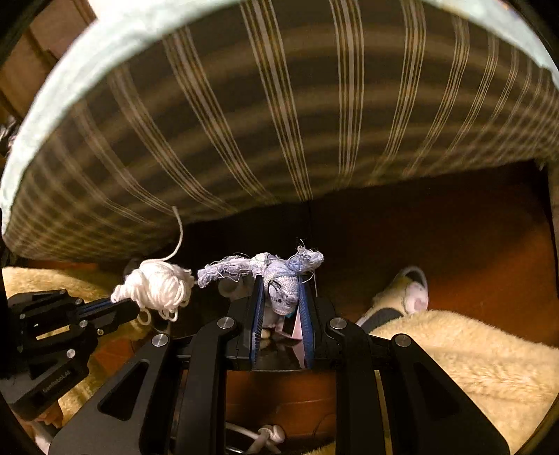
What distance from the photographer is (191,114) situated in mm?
99

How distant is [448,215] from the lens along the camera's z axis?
1.370 ft

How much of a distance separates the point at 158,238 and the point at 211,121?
21.2cm

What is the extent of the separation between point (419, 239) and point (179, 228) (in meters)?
0.478

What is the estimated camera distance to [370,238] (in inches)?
17.45

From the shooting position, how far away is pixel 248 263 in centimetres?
14.2

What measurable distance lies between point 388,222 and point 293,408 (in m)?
0.467

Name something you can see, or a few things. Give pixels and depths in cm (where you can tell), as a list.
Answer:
- orange-brown floor (471, 245)
- frayed pale blue rag scrap (279, 271): 12.2 cm
- slipper (405, 297): 33.1 cm
- fluffy cream rug (471, 367)
- pale sheet (104, 45)

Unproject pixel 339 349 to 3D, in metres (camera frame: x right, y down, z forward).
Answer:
(0.023, 0.044, 0.070)

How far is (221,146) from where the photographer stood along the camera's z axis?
12.3 cm

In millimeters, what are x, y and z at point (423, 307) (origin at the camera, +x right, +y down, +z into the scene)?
(265, 141, 309)

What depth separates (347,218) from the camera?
0.466m

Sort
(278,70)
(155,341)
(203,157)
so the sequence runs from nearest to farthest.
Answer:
(155,341)
(278,70)
(203,157)

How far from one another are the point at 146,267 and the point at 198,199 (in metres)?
0.071

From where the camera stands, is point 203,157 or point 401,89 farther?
point 203,157

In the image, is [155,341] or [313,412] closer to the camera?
[155,341]

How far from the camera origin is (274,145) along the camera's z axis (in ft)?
0.428

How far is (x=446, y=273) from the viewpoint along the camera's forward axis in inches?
14.75
